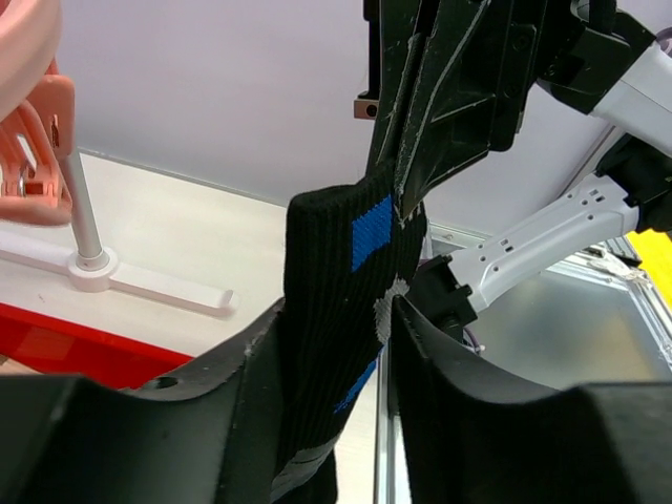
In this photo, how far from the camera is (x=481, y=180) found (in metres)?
0.741

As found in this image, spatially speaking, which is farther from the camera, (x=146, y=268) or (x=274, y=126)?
(x=274, y=126)

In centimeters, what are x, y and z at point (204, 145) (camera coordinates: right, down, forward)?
(-24.3, -19.0, 72.1)

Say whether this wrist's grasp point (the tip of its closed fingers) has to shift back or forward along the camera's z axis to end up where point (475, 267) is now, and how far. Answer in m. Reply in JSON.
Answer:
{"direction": "forward", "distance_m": 0.306}

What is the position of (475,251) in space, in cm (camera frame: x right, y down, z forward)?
(15.1, -0.2, 46.6)

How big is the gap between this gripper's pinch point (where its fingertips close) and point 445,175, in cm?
7.0

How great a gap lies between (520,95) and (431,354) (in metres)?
0.131

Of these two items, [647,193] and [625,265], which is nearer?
[647,193]

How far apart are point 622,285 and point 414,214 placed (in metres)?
0.872

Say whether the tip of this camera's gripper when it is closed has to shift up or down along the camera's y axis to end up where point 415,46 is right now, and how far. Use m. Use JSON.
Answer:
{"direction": "up", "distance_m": 0.089}

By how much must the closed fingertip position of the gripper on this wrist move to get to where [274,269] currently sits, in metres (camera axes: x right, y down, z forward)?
(-0.099, 0.005, 0.464)

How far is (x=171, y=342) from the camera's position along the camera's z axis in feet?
1.599

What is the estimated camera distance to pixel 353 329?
0.428 ft

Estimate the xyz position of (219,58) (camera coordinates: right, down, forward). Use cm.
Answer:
(-18.5, -29.6, 61.9)

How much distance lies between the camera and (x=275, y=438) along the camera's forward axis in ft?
0.360

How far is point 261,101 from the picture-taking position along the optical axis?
25.99 inches

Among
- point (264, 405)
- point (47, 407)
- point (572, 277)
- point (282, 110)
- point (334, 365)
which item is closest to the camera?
point (47, 407)

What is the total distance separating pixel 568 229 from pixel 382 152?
0.368 metres

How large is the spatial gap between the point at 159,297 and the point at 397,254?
0.458m

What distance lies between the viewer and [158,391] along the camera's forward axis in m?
0.067

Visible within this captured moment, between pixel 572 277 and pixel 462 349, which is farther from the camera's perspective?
pixel 572 277

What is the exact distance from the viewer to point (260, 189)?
773mm

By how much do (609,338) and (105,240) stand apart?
2.677 ft

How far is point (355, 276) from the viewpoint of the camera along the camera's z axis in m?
0.118

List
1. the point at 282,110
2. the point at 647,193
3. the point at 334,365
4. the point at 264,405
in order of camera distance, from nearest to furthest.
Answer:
the point at 264,405
the point at 334,365
the point at 647,193
the point at 282,110

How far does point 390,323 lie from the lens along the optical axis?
0.482ft

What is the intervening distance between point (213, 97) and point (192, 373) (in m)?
0.667
